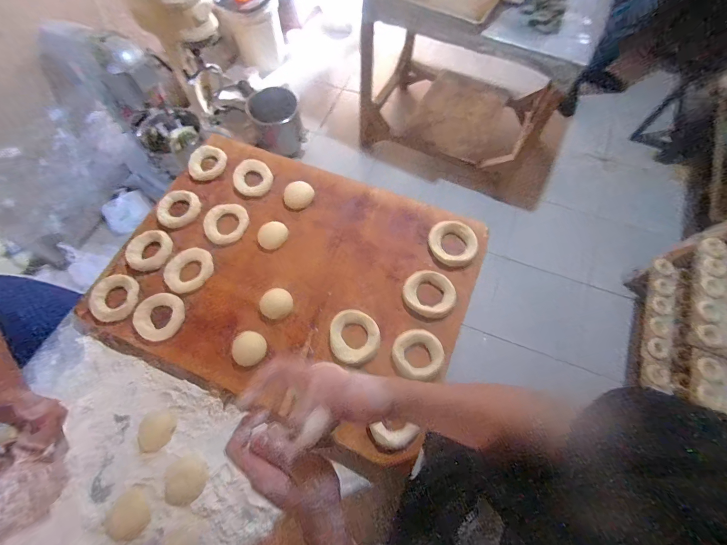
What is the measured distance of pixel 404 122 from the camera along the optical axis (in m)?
2.027

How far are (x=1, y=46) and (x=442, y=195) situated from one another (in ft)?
6.471

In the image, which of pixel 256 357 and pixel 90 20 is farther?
pixel 90 20

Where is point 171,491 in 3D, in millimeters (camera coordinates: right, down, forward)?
(-279, 319, 479)

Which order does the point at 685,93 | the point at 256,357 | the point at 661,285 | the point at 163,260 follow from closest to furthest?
the point at 256,357, the point at 163,260, the point at 661,285, the point at 685,93

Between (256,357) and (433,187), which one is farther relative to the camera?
(433,187)

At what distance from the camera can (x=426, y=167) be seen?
5.967 feet

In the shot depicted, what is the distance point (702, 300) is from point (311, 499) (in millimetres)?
1456

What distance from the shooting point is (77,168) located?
1575 millimetres

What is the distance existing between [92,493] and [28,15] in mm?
1796

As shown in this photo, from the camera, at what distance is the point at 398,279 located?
1.882 feet

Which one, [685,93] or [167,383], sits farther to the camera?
[685,93]

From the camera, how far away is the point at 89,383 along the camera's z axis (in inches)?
21.48

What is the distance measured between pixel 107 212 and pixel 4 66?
0.658m

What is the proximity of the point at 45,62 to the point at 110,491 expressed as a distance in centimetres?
174.8

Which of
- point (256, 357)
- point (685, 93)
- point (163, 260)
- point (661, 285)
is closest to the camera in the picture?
point (256, 357)

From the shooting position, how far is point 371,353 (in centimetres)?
51.2

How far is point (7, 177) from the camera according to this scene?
1.361 m

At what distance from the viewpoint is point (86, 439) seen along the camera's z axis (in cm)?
51.6

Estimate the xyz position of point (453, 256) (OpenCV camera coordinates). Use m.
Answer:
(0.156, -0.028, 0.571)

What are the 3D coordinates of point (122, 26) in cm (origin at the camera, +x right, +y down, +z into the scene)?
(-108.2, -110.5, 148.0)

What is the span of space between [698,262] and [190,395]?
64.28 inches

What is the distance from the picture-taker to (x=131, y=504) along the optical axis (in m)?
0.466
